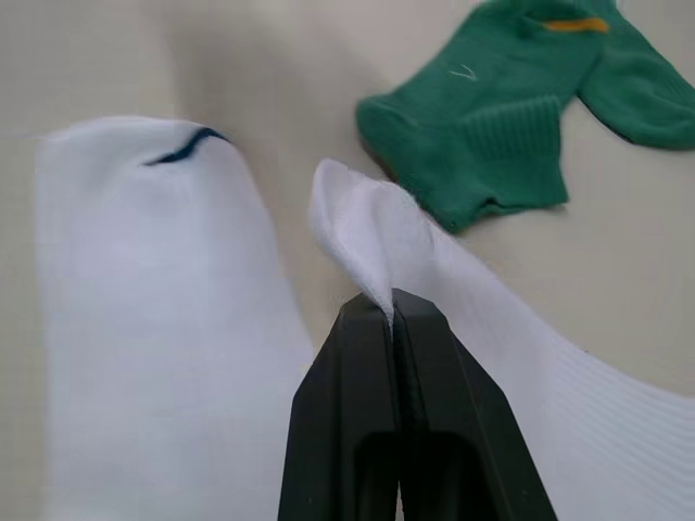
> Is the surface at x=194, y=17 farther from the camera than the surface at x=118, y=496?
yes
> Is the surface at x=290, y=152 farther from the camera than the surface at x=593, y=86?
no
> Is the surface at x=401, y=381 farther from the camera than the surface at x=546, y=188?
no
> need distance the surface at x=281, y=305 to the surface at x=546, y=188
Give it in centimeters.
13.0cm
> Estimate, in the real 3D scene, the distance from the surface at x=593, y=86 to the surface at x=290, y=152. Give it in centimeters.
19.0cm
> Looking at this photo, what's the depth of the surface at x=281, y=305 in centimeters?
14.4cm
